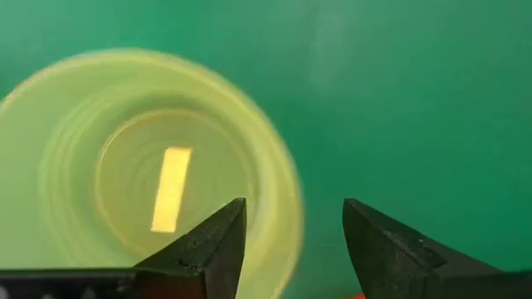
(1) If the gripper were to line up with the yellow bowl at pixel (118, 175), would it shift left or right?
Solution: left
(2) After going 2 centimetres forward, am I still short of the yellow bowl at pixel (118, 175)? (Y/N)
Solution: Y
